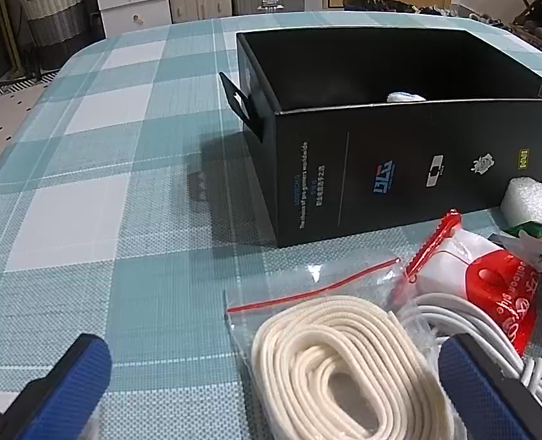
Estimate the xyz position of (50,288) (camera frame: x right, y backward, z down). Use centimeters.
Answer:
(-11.4, -17.7, 3.5)

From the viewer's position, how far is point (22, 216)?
8.62 inches

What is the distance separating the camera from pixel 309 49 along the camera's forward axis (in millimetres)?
242

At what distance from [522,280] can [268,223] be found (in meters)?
0.129

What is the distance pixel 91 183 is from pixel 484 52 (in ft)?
0.941

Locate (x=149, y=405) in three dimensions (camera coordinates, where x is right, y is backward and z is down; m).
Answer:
(-0.047, -0.136, 0.072)

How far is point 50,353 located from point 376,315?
0.142 m

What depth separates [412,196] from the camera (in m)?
0.189

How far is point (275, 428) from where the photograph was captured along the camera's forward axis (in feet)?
0.364

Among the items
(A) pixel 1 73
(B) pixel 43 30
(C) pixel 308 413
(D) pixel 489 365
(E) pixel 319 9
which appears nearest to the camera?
(D) pixel 489 365

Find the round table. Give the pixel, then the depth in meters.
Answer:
(125, 207), 0.221 meters

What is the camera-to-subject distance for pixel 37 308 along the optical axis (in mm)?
168

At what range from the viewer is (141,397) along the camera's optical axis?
138mm

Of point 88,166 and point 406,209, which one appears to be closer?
point 406,209

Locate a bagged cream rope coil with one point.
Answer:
[348,385]

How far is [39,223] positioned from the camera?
21.3cm

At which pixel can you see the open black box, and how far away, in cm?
(406, 168), 17.6 cm

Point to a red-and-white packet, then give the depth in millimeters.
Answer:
[489,283], 143 millimeters

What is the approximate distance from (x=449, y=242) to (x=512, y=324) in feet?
0.158

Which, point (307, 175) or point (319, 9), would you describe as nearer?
point (307, 175)

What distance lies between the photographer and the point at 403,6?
119.0 centimetres
